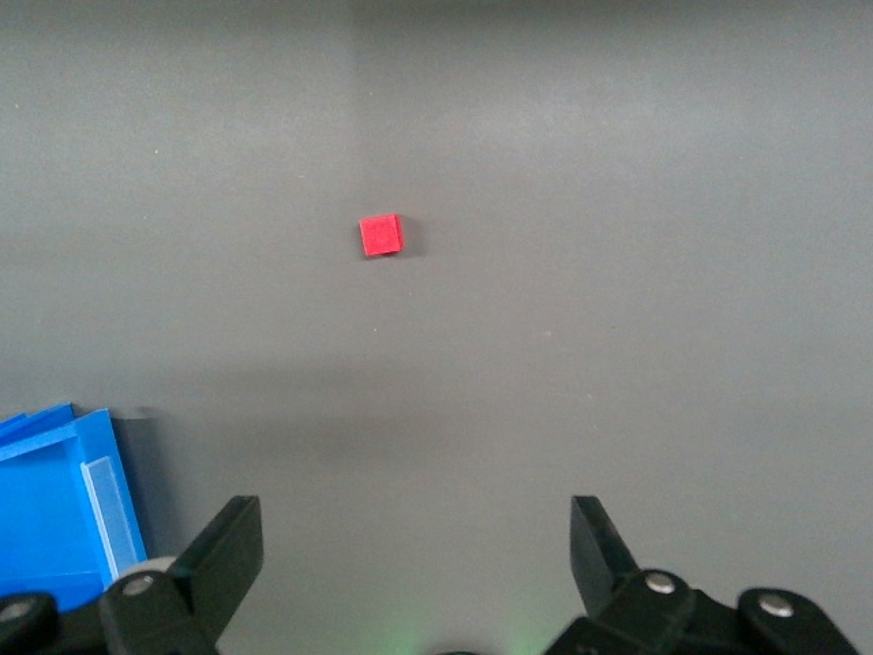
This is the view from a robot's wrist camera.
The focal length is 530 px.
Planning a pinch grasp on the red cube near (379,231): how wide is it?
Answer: About 1.6 inches
